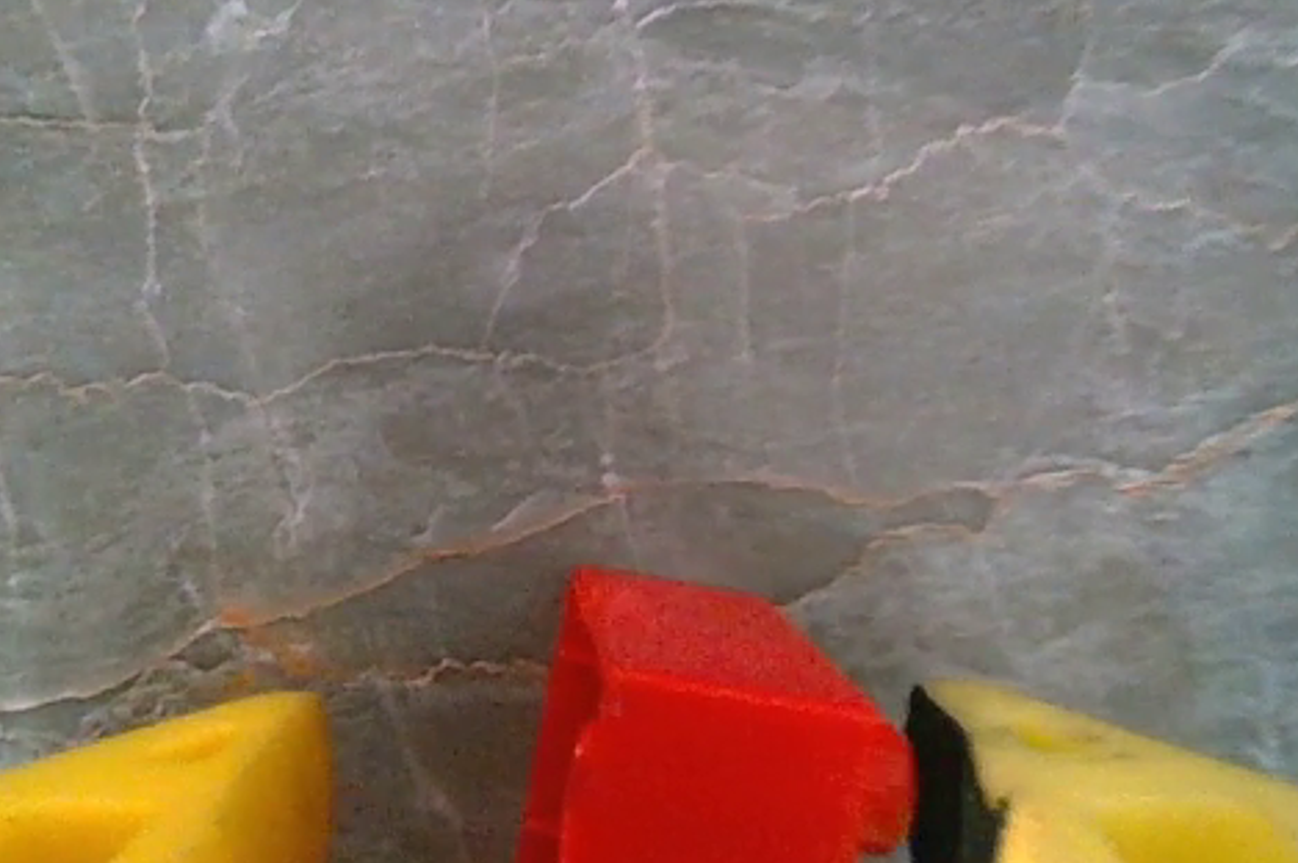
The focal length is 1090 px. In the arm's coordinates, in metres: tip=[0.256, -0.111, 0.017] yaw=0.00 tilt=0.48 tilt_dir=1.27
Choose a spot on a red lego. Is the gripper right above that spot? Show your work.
Red lego: at (698, 778)
Spot straight below the gripper: (609, 742)
Error right in the picture ≈ 0.003 m
Error up in the picture ≈ 0.006 m (as if seen from straight overhead; perspective puts the point's pixel below the landing spot)
Picture right, in the arm's axes = (cos(yaw), sin(yaw)) = (cos(0.00), sin(0.00)) = (1.000, 0.000)
Picture up, in the arm's axes = (-sin(yaw), cos(yaw)) = (0.000, 1.000)
Move = error right × picture right + error up × picture up = 0.003 × (1.000, 0.000) + 0.006 × (0.000, 1.000) = (0.003, 0.006) m
New position = tip + move = (0.256, -0.111) + (0.003, 0.006) = (0.259, -0.105) m
Length of the move = √(0.003² + 0.006²) = 0.007 m
Lined up (within 0.02 m)? 0.007 < 0.02, so yes
